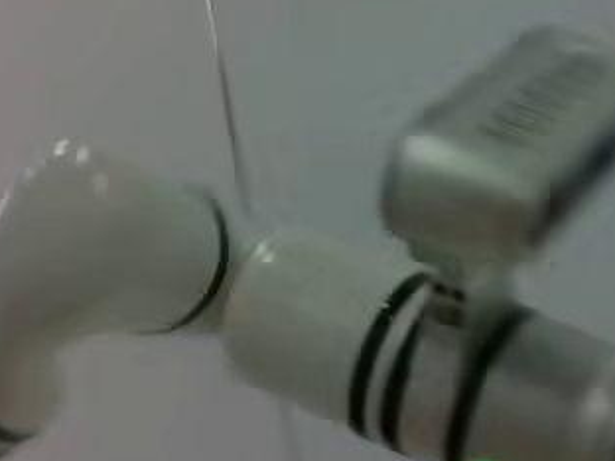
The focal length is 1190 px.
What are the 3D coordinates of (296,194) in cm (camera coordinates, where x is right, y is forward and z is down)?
(-0.8, 85.2, -2.6)

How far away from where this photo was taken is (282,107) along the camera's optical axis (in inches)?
33.84

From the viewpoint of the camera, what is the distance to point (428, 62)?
87.7cm

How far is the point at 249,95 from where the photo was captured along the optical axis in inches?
33.79

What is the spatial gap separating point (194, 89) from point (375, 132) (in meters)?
0.131

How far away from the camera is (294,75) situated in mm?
864

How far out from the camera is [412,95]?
0.872m

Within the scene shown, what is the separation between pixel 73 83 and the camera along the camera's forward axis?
0.848 meters

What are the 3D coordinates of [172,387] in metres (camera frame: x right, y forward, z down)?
(-0.091, 0.826, 0.106)

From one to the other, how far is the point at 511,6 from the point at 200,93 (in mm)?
244

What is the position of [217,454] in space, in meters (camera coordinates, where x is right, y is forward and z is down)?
(-0.060, 0.822, 0.152)

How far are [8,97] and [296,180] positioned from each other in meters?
0.201

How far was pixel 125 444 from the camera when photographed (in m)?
0.819

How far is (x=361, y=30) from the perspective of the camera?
87.5cm

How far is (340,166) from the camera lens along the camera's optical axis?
0.858m
